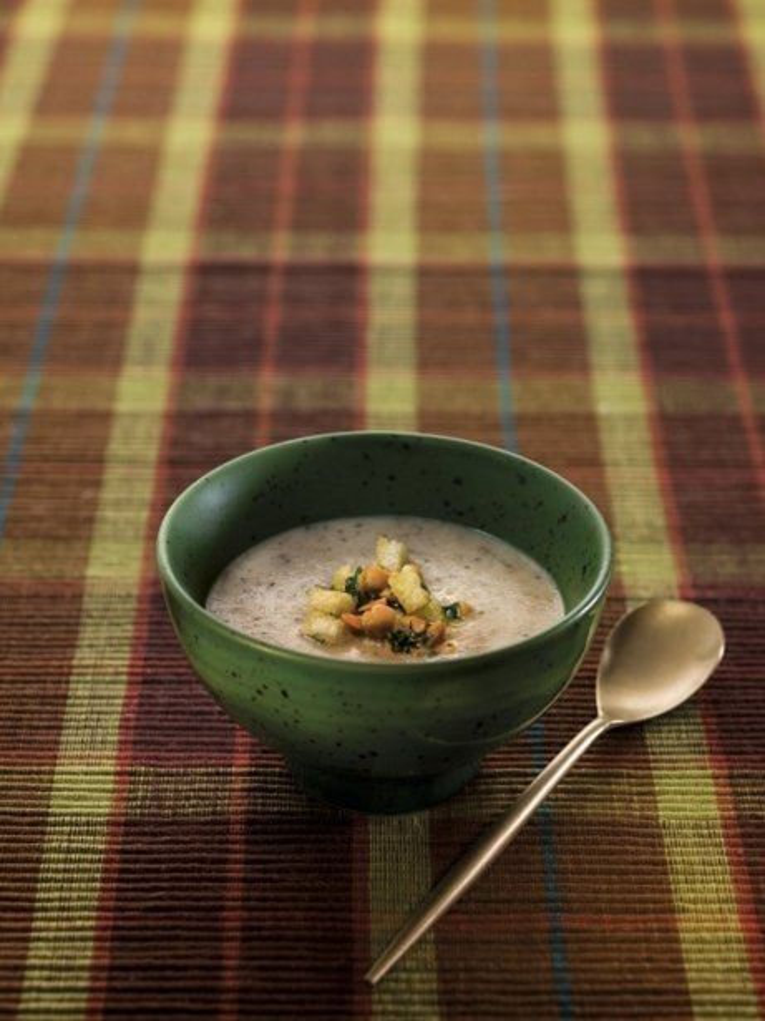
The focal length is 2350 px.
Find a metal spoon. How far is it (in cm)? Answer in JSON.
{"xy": [624, 696], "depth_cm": 72.5}
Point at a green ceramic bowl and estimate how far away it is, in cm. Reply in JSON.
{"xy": [384, 701], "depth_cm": 61.4}
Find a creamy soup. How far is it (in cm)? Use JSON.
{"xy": [433, 553], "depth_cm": 71.9}
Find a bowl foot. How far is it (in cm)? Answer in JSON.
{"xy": [382, 789], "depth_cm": 65.9}
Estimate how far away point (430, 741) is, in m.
0.626
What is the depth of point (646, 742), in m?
0.714
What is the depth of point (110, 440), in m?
0.896
